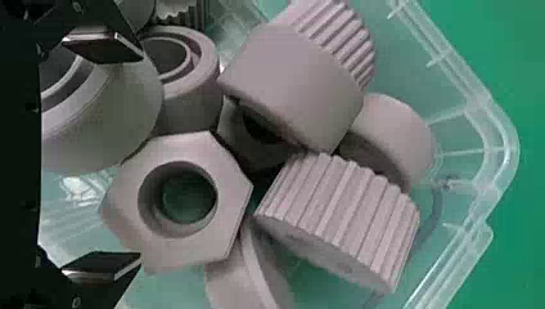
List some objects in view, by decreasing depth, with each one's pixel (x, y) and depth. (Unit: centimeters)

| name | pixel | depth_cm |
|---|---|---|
| gray round plastic part | [387, 137] | 22.7 |
| clear plastic bin | [477, 156] | 22.6 |
| gray round plastic part | [187, 61] | 21.9 |
| gray round plastic part | [251, 277] | 19.8 |
| gray hexagonal nut | [131, 206] | 18.6 |
| gray round plastic part | [302, 75] | 16.3 |
| gray round plastic part | [336, 214] | 16.0 |
| gray round plastic part | [94, 117] | 15.8 |

